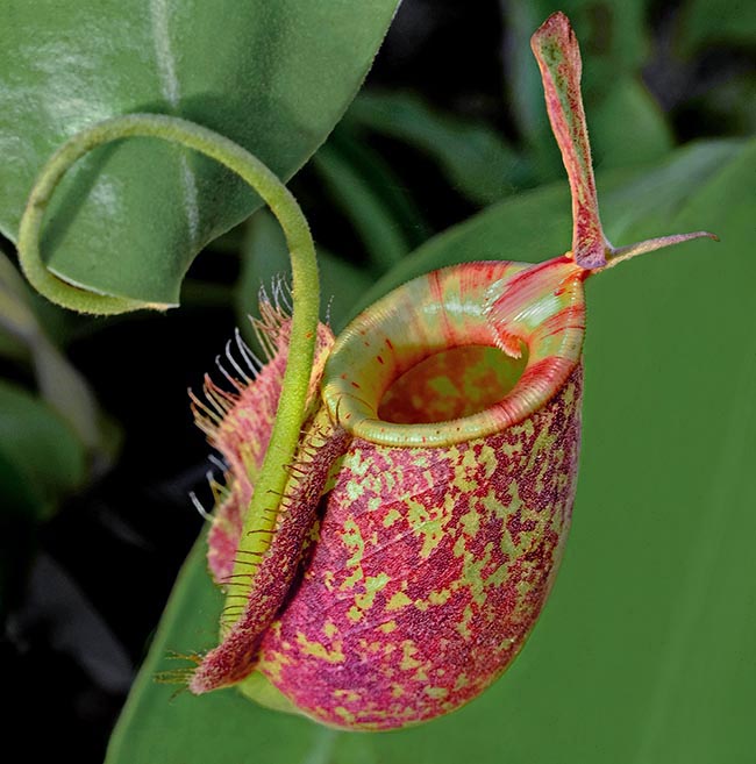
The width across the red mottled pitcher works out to 1.9 inches.
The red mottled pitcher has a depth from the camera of 6.6 inches.
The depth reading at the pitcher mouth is 7.5 inches.
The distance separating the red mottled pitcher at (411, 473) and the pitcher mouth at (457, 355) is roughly 1.1 inches.
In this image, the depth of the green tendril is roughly 7.1 inches.
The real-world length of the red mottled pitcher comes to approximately 3.6 inches.
